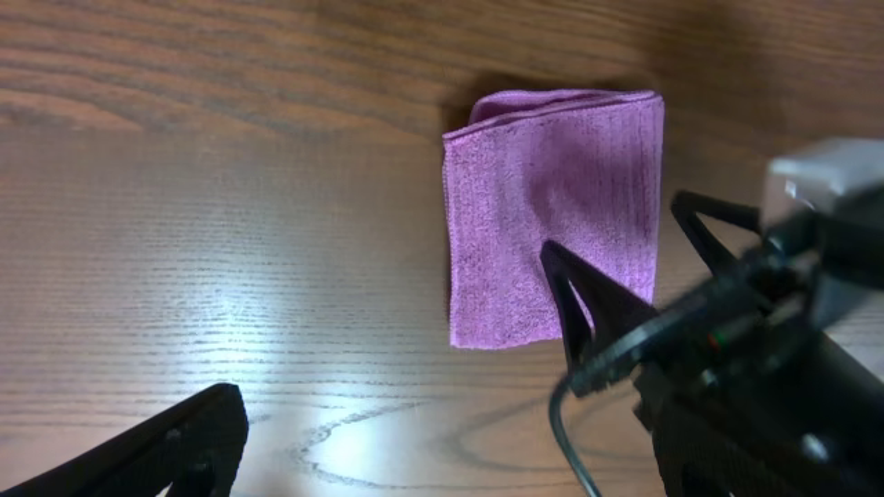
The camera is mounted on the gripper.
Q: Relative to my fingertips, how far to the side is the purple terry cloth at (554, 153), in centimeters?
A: Right by 6.7 cm.
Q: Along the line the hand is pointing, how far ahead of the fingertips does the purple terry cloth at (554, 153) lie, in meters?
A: 0.204 m.
